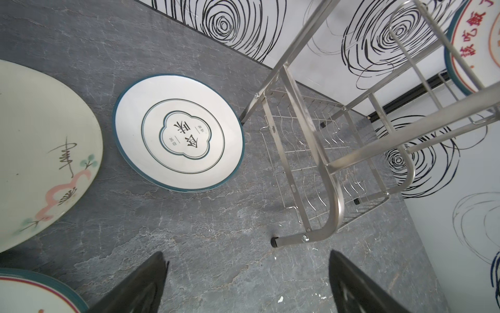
The cream plate seen at (47, 291) is how far from the camera?
=> Estimated at 152 mm.
The rack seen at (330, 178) is how far from the camera?
=> Estimated at 204 mm.
How far should you strafe to line up with the cream plate seen at (47, 291)?
=> It's 174 mm left.
How should I move, left or right, to get my gripper in line with the rack?
=> Easy: right.
